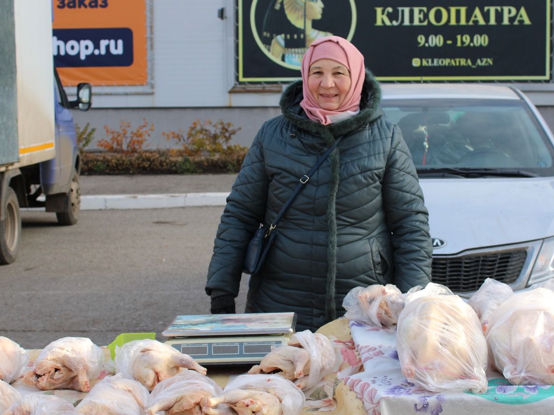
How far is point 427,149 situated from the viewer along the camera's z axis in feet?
17.6

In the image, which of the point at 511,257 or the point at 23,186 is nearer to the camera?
the point at 511,257

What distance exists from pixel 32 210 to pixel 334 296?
10990 millimetres

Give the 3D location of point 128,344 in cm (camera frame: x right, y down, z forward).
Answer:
(-41, 38, 218)

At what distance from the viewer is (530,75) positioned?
1817 centimetres

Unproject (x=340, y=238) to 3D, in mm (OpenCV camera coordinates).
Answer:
(250, 121, 3086)

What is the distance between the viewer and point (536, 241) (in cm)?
430

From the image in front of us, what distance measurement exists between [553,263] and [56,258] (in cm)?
633

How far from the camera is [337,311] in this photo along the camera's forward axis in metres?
3.14

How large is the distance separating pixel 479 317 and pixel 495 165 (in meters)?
3.19

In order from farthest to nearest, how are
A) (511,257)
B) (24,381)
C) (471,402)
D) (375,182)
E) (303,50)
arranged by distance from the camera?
(303,50)
(511,257)
(375,182)
(24,381)
(471,402)

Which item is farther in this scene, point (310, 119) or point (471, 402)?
point (310, 119)

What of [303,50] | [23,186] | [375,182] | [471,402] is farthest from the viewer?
[303,50]

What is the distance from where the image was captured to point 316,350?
83.6 inches

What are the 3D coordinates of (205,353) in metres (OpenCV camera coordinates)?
(-0.21, 0.42, 2.26)

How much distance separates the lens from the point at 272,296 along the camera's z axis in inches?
129

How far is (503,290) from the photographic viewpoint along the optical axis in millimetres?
2292

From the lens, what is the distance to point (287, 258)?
3.18 m

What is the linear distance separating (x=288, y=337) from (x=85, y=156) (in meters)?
14.6

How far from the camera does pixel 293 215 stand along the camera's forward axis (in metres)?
3.14

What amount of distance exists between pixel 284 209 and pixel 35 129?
6.58 meters

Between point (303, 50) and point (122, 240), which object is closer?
point (122, 240)

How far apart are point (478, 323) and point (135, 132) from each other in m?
17.0
